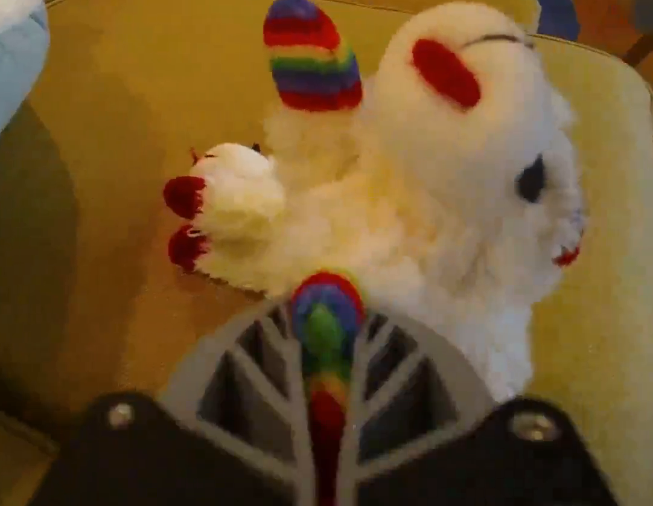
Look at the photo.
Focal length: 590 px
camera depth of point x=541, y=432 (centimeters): 8
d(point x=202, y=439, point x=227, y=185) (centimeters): 24
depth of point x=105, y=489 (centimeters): 7
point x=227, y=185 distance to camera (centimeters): 31
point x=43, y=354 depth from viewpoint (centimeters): 33
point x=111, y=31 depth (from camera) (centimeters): 54
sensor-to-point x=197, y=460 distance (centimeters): 8
